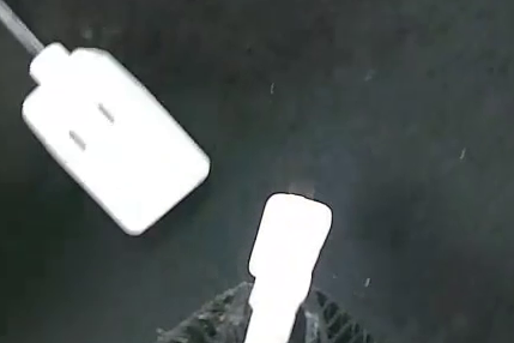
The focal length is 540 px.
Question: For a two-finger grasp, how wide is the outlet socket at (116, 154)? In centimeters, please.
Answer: 3.3 centimeters

